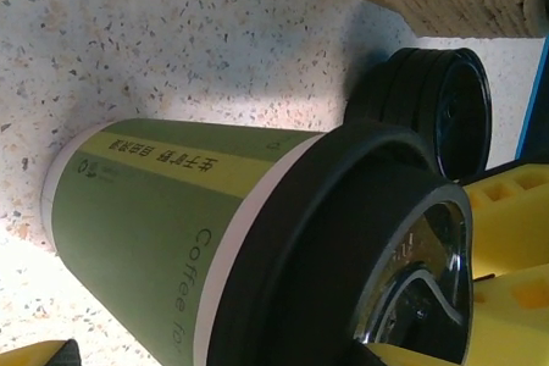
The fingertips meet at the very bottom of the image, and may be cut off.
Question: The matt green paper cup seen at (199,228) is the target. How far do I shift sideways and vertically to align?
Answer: left: 0.3 centimeters, up: 1.9 centimeters

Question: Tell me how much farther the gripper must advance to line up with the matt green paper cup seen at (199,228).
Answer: 2.0 centimeters

